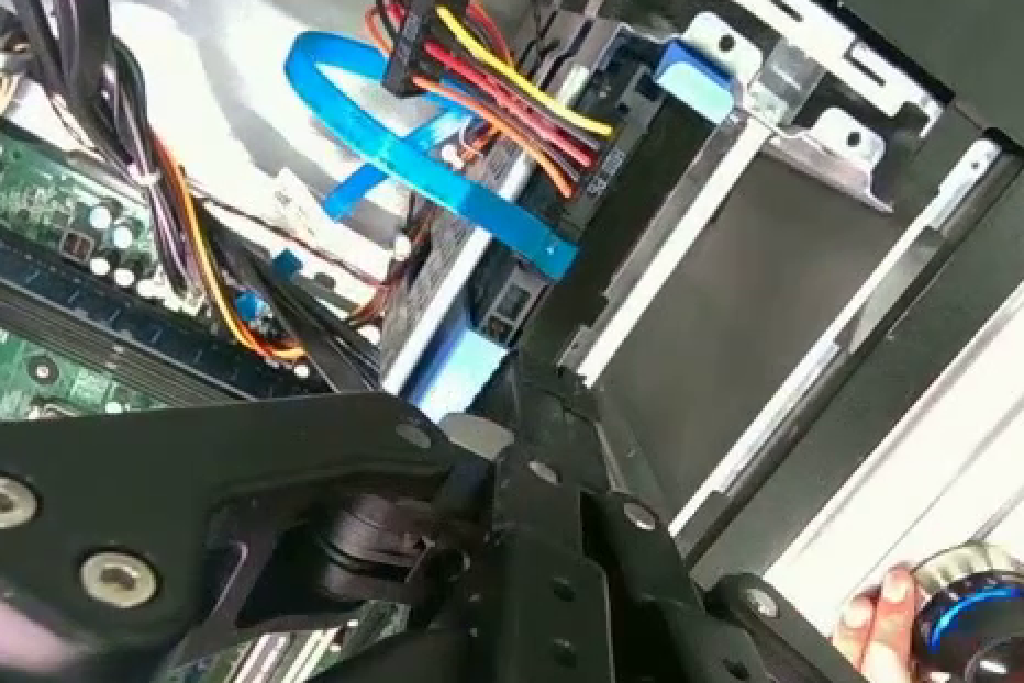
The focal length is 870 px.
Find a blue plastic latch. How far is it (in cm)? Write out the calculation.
Location: (686, 75)
Edge pixels: (661, 59), (732, 106)
Size in pixels = √((732 - 661)² + (106 - 59)²) = 85 px
True size ≈ 1.8 cm
Distance from the camera = focal length · true size / size in pixels = 870 · 1.8 / 85 = 18.4 cm
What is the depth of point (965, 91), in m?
0.169
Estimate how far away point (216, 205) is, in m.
0.307
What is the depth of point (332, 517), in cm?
11.1
